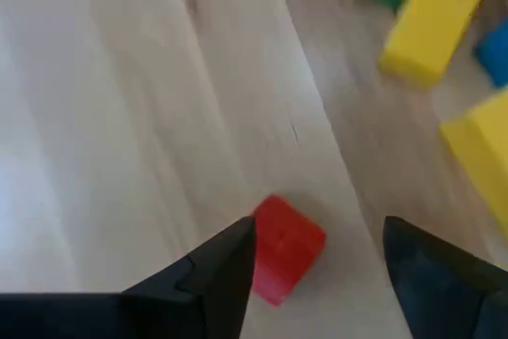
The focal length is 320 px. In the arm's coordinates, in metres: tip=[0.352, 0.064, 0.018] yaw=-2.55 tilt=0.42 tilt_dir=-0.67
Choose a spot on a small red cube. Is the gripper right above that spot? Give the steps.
Small red cube: at (285, 248)
Spot straight below the gripper: (326, 224)
Offset right in the picture ≈ -0.016 m
Offset up in the picture ≈ -0.009 m
Picture right, in the arm's axes = (cos(yaw), sin(yaw)) = (cos(-2.55), sin(-2.55)) = (-0.830, -0.558)
Picture up, in the arm's axes = (-sin(yaw), cos(yaw)) = (0.558, -0.830)
Move = offset right · picture right + offset up · picture up = -0.016 · (-0.830, -0.558) + (-0.009) · (0.558, -0.830) = (0.008, 0.016) m
New position = tip + move = (0.352, 0.064) + (0.008, 0.016) = (0.360, 0.080) m
Distance to move = √(0.008² + 0.016²) = 0.018 m
Lined up (within 0.02 m)? 0.018 < 0.02, so yes
